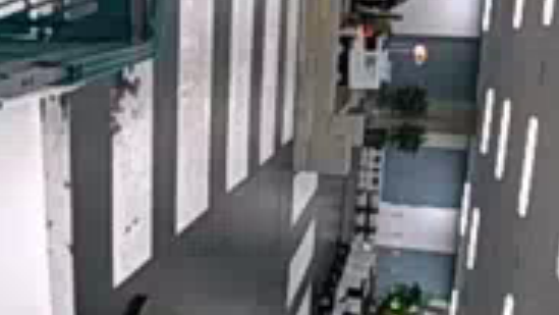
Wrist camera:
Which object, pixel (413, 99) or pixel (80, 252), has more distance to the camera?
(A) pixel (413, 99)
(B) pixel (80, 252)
A
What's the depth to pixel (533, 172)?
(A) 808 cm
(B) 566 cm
A
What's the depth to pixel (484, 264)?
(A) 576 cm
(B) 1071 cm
B
